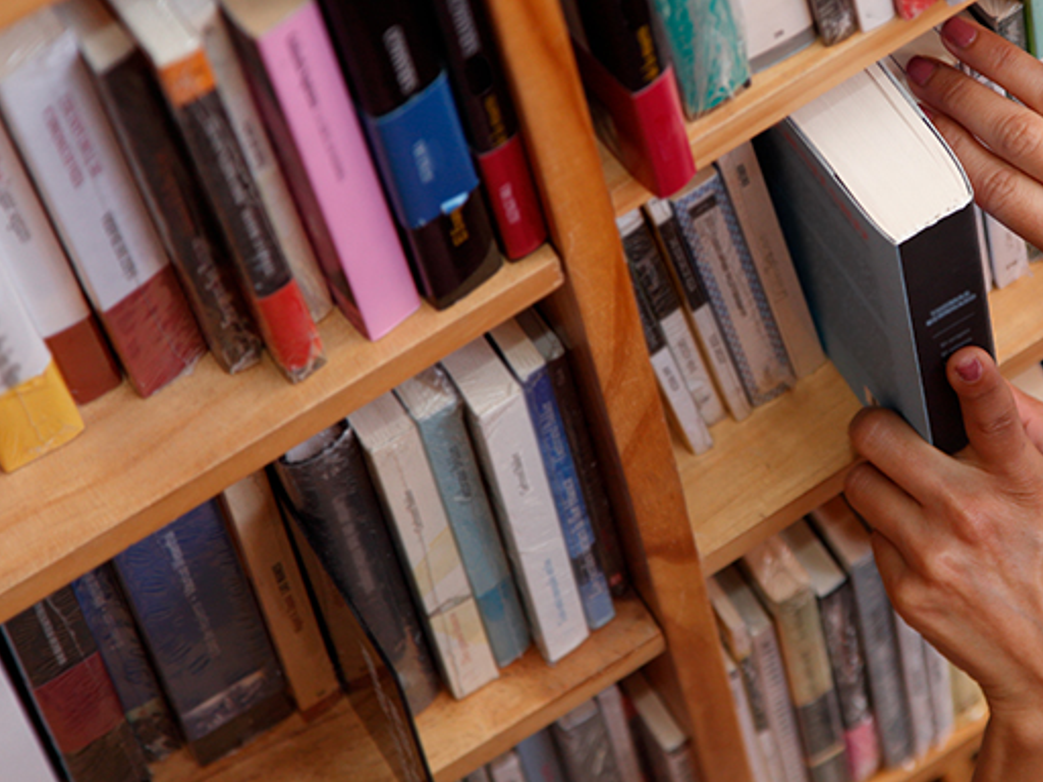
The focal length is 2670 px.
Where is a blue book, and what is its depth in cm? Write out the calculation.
Position in the image: (557, 467)
Edges: (512, 320), (606, 622)
Size in the image = sqrt((606 - 512)^2 + (622 - 320)^2) = 316 px
Physical size ≈ 16.8 cm
Distance from the camera = focal length * physical size / size in the image = 2670 * 16.8 / 316 = 141.9 cm
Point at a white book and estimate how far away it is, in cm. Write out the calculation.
Position in the image: (520, 493)
Edges: (475, 339), (565, 652)
Size in the image = sqrt((565 - 475)^2 + (652 - 339)^2) = 326 px
Physical size ≈ 17.3 cm
Distance from the camera = focal length * physical size / size in the image = 2670 * 17.3 / 326 = 141.7 cm
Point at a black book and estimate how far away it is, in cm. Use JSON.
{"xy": [392, 62], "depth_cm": 118.1}
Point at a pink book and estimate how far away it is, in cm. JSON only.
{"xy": [306, 119], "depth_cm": 118.3}
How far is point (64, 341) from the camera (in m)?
1.251
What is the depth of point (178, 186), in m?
1.204
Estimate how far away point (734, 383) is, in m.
1.536
